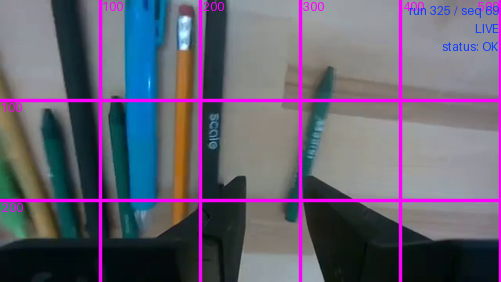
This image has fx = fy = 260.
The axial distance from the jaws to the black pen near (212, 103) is 3 cm.
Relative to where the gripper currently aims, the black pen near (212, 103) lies 3 cm to the left and 3 cm up.
